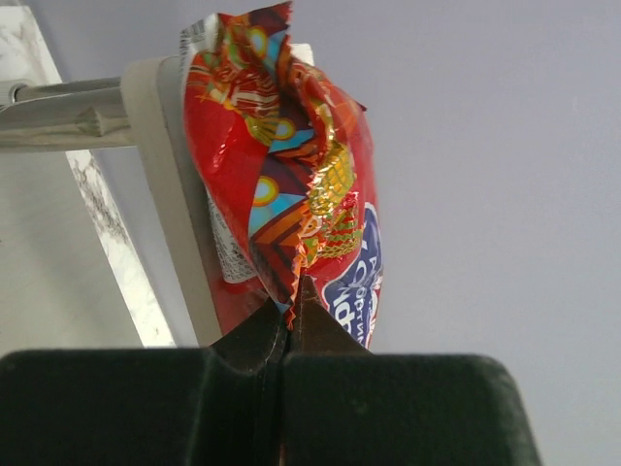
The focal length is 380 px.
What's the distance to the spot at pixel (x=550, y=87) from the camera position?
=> Approx. 34.4 centimeters.
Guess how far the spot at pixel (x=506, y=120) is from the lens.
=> Approx. 36.6 centimeters.
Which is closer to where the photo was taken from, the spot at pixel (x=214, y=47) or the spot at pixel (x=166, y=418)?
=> The spot at pixel (x=166, y=418).
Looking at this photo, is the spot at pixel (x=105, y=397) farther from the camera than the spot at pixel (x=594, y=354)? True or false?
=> False.
